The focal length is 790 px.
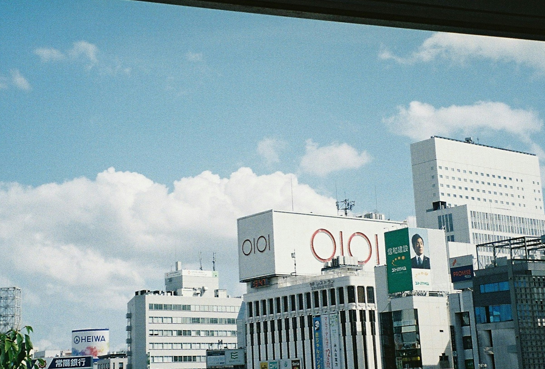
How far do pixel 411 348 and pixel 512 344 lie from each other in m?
16.7

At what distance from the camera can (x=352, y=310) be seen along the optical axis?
68604 millimetres

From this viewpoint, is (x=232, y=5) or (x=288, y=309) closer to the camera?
(x=232, y=5)

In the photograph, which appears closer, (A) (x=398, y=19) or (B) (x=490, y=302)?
(A) (x=398, y=19)

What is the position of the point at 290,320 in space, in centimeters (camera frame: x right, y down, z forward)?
(161, 1264, 7454)

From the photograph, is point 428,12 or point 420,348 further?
point 420,348

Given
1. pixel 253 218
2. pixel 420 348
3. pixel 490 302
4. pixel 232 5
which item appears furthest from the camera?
pixel 253 218

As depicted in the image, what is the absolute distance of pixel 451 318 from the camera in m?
62.0

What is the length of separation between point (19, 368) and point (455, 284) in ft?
201

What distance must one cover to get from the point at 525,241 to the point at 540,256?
7.14 ft

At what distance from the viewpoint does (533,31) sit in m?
5.57

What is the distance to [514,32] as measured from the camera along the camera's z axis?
5.58 meters

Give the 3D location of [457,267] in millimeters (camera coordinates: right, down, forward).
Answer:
(16908, 7566, 74250)

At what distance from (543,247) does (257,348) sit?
71.2 meters

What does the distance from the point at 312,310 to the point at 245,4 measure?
6858 cm

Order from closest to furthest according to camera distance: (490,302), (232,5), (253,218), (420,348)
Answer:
(232,5)
(490,302)
(420,348)
(253,218)

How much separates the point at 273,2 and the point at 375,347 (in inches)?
2551

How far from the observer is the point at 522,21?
17.8 ft

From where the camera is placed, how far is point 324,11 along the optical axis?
16.4 feet

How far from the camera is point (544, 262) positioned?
7724mm

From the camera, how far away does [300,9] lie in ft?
16.3

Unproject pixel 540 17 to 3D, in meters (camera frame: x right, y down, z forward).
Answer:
(1.78, -1.11, 5.35)

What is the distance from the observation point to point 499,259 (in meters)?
57.1
